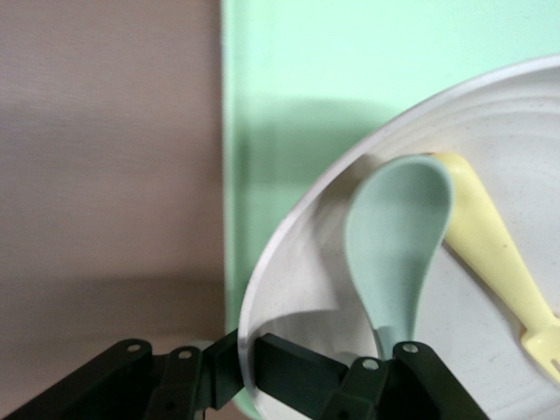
Find the distance between the spot at pixel <537, 391> and the camera. roughly 17.1 cm
What depth would a depth sensor at the camera report for the grey-green spoon? roughly 13.0 cm
